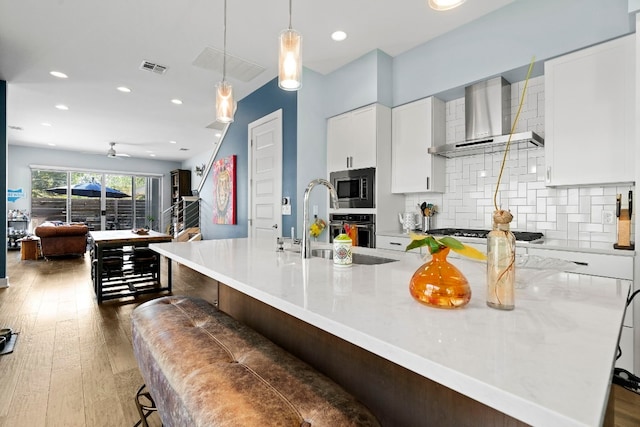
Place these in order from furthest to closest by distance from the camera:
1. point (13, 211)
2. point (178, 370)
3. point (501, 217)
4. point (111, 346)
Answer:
point (13, 211) > point (111, 346) > point (178, 370) > point (501, 217)

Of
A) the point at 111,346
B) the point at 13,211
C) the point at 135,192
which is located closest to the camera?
the point at 111,346

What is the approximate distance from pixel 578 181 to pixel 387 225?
1.74 meters

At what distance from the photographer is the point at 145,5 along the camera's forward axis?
2.74 m

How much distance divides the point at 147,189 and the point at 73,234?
4.33m

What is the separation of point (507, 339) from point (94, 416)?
2029mm

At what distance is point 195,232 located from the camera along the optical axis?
21.1ft

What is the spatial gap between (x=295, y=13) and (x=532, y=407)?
3.20 meters

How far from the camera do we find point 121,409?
1726 mm

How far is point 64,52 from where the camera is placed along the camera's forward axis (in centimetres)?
354

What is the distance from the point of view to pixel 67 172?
923cm

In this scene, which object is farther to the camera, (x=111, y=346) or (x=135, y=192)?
(x=135, y=192)

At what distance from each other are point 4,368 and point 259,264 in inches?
83.8

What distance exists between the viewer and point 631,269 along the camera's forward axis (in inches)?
79.0

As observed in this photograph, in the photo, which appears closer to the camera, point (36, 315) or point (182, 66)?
point (36, 315)

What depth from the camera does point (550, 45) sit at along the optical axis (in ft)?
8.48

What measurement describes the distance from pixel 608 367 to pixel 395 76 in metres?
3.67

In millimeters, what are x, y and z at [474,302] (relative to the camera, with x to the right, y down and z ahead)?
(421, 242, 864)

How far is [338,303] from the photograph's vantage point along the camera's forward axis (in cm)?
86

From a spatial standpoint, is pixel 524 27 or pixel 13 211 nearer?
pixel 524 27

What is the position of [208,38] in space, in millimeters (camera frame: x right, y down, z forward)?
(-1149, -1804, 3271)

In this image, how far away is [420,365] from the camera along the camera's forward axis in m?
0.56

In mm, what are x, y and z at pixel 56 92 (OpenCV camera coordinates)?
(-3904, -1793, 4703)
